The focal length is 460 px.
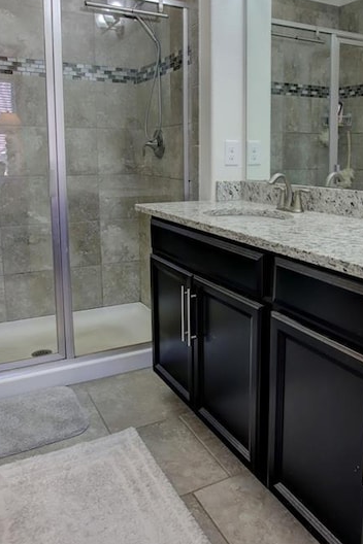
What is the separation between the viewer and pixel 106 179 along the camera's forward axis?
296cm

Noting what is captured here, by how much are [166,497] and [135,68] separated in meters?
2.35

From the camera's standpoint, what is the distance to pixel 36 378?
7.81 feet

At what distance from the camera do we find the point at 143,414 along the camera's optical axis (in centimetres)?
213

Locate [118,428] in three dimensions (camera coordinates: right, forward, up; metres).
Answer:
(-0.25, 2.04, -0.64)

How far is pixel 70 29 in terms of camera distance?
8.14 ft

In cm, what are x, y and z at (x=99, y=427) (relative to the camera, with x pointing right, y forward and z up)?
(-33, 205, -63)

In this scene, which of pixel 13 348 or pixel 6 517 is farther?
pixel 13 348

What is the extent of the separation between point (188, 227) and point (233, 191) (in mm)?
701

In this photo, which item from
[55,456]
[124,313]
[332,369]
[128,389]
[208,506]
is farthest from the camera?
[124,313]

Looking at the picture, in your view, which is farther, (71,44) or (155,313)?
(71,44)

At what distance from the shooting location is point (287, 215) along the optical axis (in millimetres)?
1853

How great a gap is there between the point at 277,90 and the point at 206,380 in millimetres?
1355

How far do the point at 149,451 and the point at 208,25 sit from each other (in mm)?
1939

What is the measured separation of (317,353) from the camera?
1177mm

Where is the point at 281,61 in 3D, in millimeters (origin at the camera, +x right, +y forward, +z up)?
(467, 2026, 992)

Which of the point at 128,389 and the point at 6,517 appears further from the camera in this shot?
the point at 128,389

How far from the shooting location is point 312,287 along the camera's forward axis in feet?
3.78

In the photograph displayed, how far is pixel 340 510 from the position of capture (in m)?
1.18

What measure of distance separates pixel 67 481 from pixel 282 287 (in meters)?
1.04

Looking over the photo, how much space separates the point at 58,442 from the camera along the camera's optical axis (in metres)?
1.96

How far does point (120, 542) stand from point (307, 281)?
0.94 meters

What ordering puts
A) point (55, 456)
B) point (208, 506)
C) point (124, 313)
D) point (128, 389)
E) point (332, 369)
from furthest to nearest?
point (124, 313) > point (128, 389) > point (55, 456) > point (208, 506) > point (332, 369)
